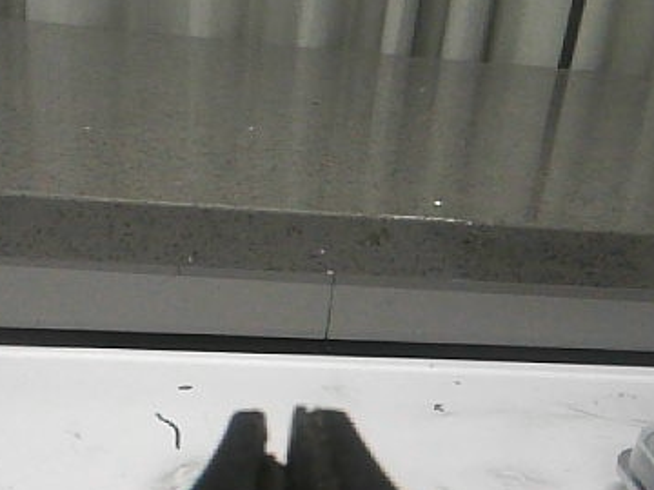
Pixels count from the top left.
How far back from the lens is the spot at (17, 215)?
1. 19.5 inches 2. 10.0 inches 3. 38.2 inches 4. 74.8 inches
1
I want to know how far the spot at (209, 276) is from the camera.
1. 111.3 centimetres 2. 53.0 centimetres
2
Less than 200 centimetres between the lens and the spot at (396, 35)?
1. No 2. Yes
2
